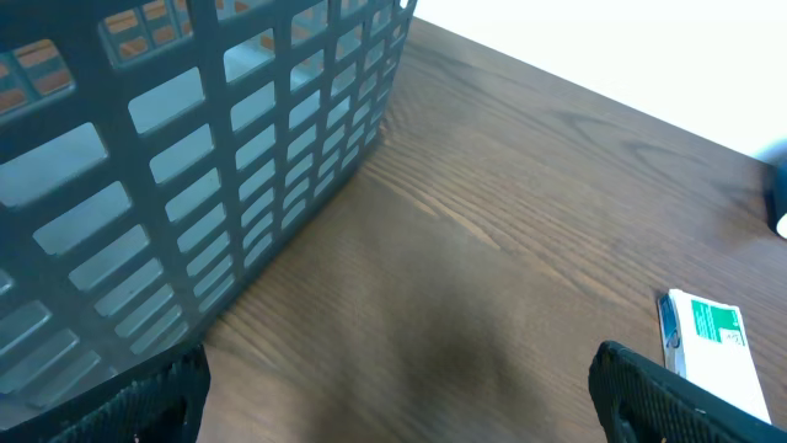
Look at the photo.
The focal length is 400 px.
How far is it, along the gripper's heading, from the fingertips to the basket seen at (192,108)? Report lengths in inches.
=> 2.5
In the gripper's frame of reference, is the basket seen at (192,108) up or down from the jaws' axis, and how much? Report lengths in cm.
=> 4.8 up
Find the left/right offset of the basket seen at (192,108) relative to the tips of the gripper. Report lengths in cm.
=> 6.7 to the left
